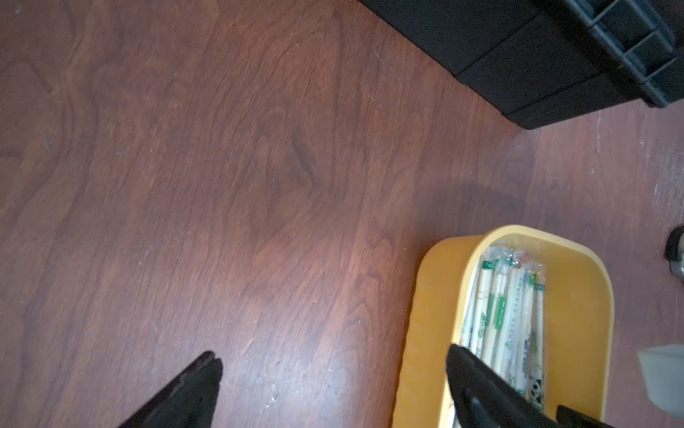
- To center the black toolbox near (556, 60) on the gripper's axis, what sideways and vertical motion is required?
- right 16.2 centimeters; up 10.5 centimeters
- How far away along the pointing direction is the black toolbox near (556, 60) from the gripper fingertips?
- roughly 14.4 centimeters
- do i go right to grab the shallow yellow plastic tray near (578, 295)?
- yes
- How far from the camera would you say the shallow yellow plastic tray near (578, 295) is?
- roughly 21.3 centimeters
